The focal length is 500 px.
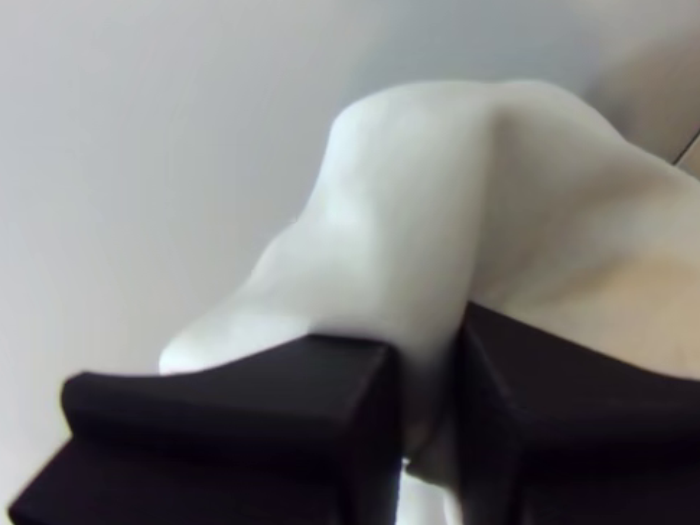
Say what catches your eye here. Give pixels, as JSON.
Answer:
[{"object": "white cloth", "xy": [593, 244]}]

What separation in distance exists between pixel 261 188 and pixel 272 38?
0.141 meters

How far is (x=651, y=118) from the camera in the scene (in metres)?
0.547

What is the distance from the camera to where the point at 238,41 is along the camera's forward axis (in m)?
0.342

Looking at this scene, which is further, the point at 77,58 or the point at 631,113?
the point at 631,113

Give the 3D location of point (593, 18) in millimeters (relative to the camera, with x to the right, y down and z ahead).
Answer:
(240, -242, 407)

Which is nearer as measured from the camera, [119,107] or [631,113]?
[119,107]

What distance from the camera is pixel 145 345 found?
545 millimetres

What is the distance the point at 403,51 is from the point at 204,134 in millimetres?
181

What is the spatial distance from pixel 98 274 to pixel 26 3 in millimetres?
267

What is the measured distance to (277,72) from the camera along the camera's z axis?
0.369m

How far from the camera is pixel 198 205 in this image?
0.437 metres

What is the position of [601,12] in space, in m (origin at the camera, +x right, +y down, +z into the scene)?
(0.248, -0.248, 0.403)

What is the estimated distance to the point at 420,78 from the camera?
40.8 cm

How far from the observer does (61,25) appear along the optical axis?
0.285m

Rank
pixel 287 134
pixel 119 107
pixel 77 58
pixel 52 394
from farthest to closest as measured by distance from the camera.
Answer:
pixel 52 394 → pixel 287 134 → pixel 119 107 → pixel 77 58

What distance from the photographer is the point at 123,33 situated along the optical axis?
0.309 metres

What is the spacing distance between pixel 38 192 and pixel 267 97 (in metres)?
0.223
